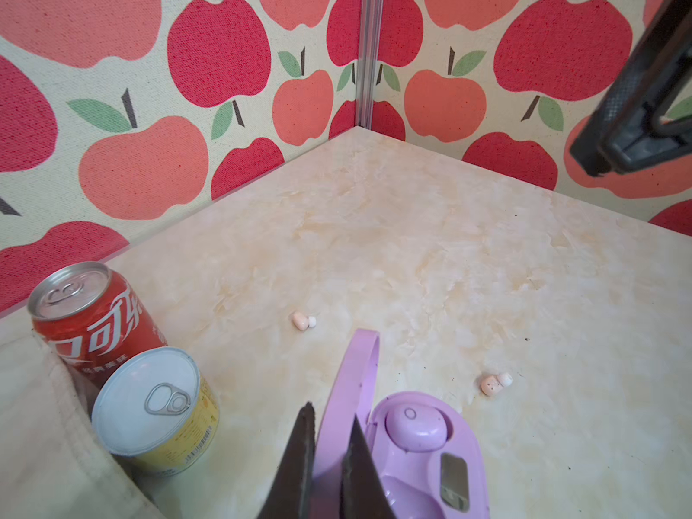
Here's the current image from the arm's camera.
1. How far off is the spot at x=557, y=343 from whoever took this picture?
approx. 338 mm
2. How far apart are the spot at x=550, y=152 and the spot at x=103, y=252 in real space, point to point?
approx. 801 mm
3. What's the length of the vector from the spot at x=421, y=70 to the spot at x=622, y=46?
approx. 328 mm
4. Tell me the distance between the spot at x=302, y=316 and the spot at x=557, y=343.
approx. 282 mm
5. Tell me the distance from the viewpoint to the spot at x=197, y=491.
approx. 224 mm
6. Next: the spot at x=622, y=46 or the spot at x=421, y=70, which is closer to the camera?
the spot at x=622, y=46
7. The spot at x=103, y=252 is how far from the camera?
approx. 413 mm
